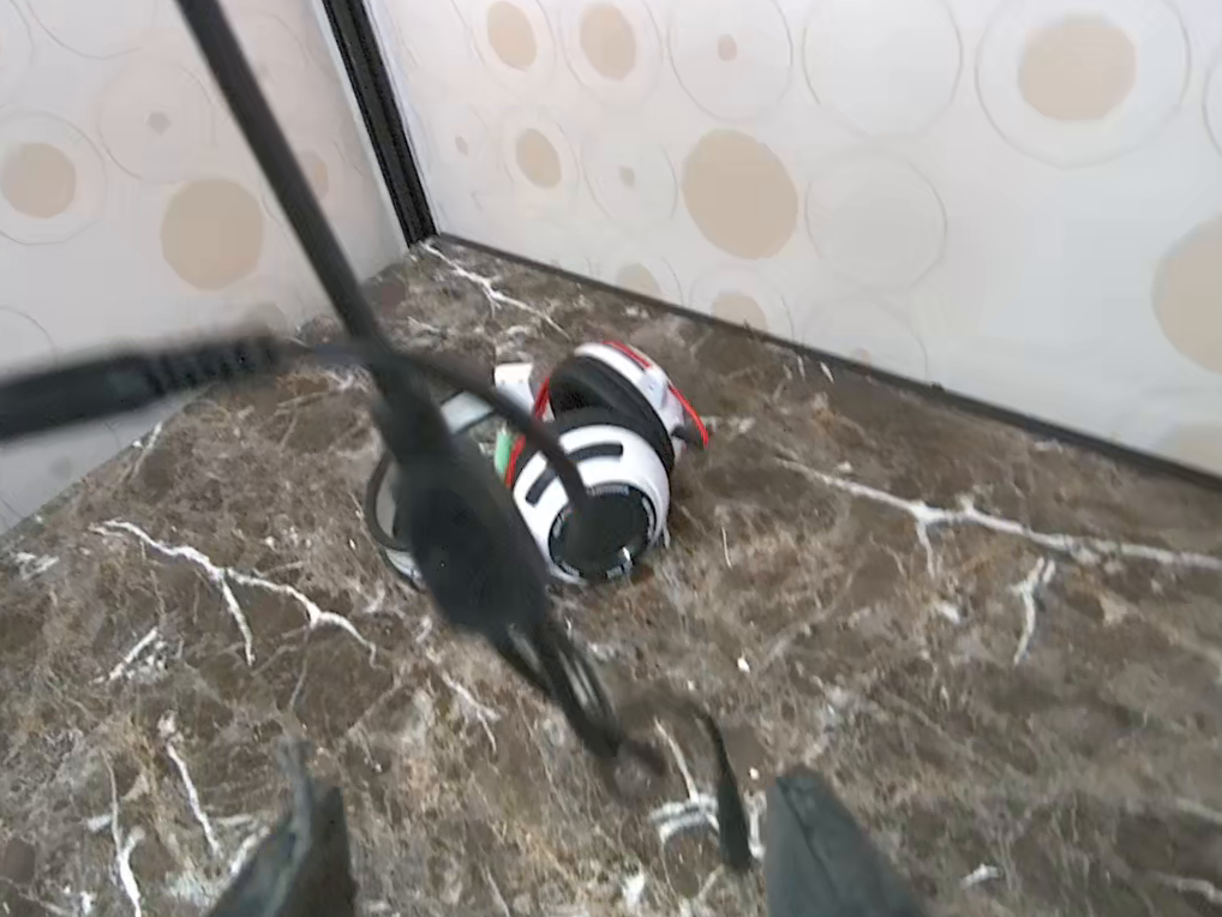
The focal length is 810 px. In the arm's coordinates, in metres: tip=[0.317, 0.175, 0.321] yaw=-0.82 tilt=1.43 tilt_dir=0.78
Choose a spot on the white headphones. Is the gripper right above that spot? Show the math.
White headphones: at (623, 420)
Going straight down, the gripper lands: below the image
Offset right in the image ≈ 0.001 m
Offset up in the image ≈ 0.326 m
Image right, in the arm's axes = (cos(yaw), sin(yaw)) = (cos(-0.82), sin(-0.82)) = (0.682, -0.731)
Image up, in the arm's axes = (-sin(yaw), cos(yaw)) = (0.731, 0.682)
Move = offset right · image right + offset up · image up = 0.001 · (0.682, -0.731) + 0.326 · (0.731, 0.682) = (0.239, 0.222) m
Target = tip + move = (0.317, 0.175) + (0.239, 0.222) = (0.556, 0.397) m
Distance to move = √(0.239² + 0.222²) = 0.326 m
Lined up (within 0.02 m)? 0.326 ≥ 0.02, so no
